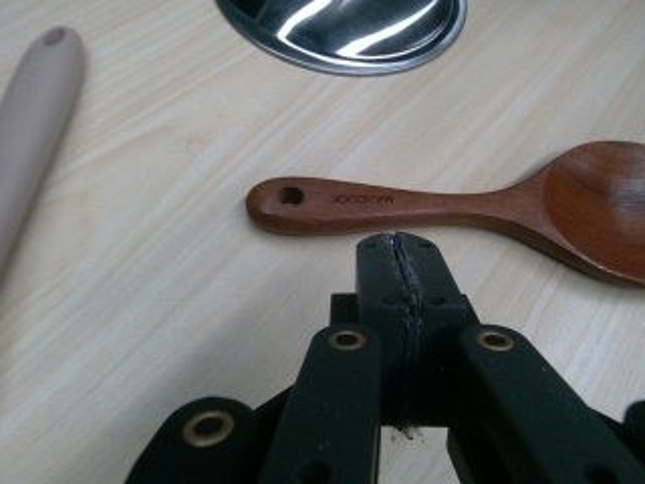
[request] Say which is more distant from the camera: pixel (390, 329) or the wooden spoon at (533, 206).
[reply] wooden spoon at (533, 206)
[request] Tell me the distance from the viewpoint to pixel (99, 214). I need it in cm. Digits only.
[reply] 18.0
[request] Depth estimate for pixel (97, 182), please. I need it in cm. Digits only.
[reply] 18.6
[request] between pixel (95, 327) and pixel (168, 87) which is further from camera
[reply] pixel (168, 87)
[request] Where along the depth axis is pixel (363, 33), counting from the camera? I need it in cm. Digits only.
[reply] 23.0
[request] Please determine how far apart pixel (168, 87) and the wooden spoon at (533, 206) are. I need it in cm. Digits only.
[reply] 17.5
